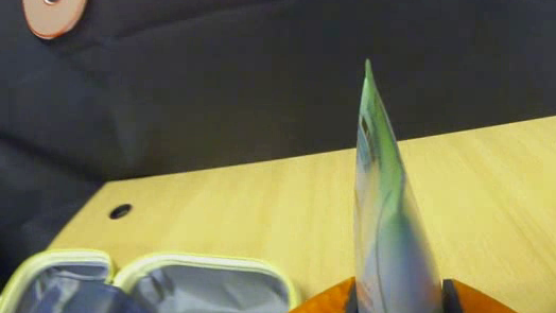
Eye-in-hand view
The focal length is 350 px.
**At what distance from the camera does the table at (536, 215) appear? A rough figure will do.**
0.33 metres

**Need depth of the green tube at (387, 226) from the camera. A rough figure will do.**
0.10 metres

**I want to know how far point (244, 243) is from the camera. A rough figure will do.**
0.47 metres

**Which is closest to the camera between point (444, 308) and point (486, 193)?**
point (444, 308)

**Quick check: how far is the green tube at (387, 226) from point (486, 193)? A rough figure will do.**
0.39 metres

